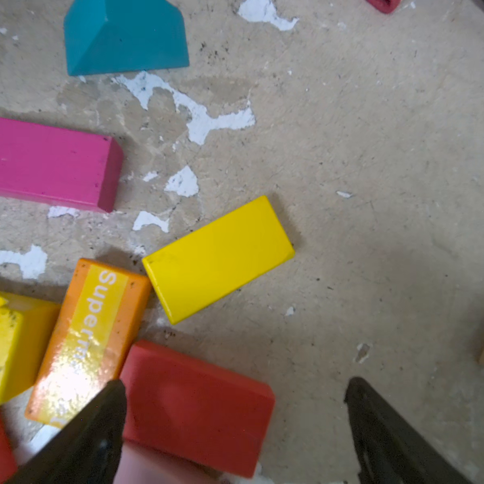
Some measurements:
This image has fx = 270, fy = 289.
Would sliding the orange bar @ column 91, row 335 rightward in the image start closing the horizontal gap to the yellow bar @ column 220, row 259?
Yes.
If a box is put right beside the yellow bar @ column 220, row 259 on its right-hand side in the picture, is it horizontally closer to the orange bar @ column 91, row 335 than the yellow bar @ column 220, row 259 is?
No.
